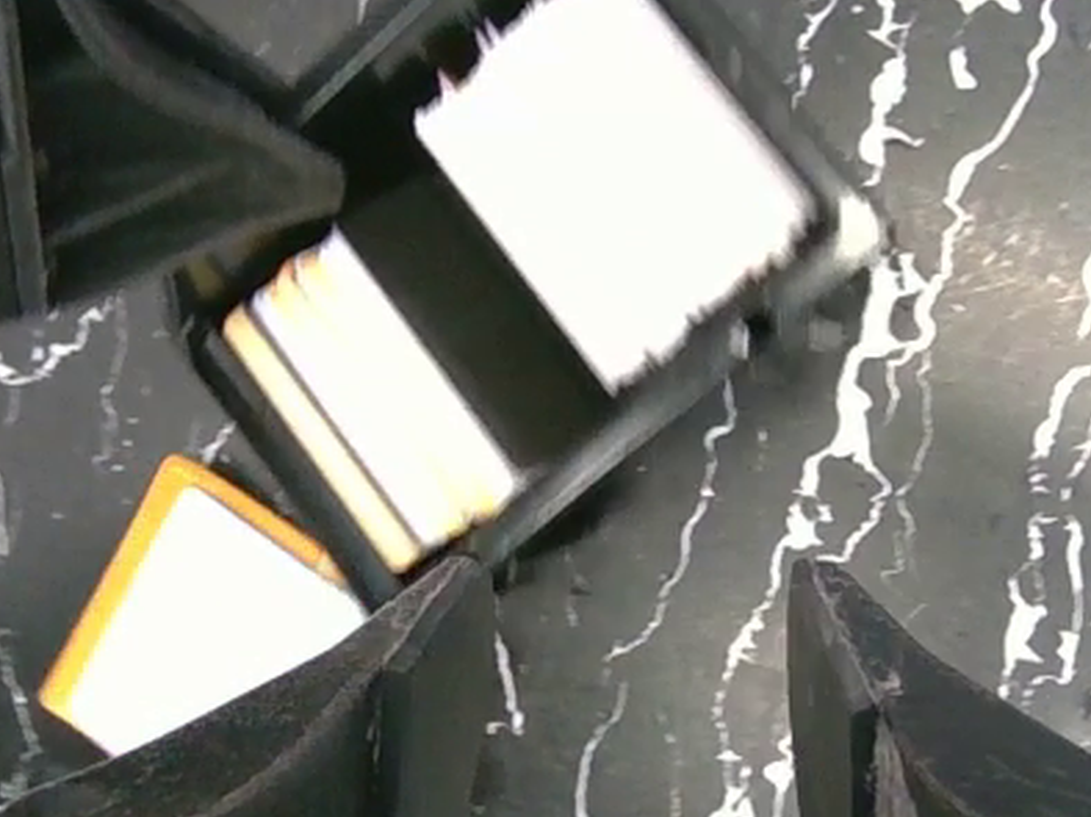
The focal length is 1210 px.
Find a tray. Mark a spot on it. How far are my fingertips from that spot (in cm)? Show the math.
Where the fingertips would meet: pixel (630, 584), depth ~ 14.9 cm
Tray: pixel (494, 297), depth ~ 30.7 cm
Ahead = object depth - fingertip depth = 30.7 - 14.9 = 15.8 cm
Right of the fingertips ~ -4.3 cm
Down from the fingertips ~ -5.4 cm
Distance = sqrt(ahead**2 + right**2 + down**2) = sqrt(15.8**2 + (-4.3)**2 + (-5.4)**2) = 17.2 cm
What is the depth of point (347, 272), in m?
0.31
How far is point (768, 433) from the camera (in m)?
0.34
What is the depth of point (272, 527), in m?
0.37
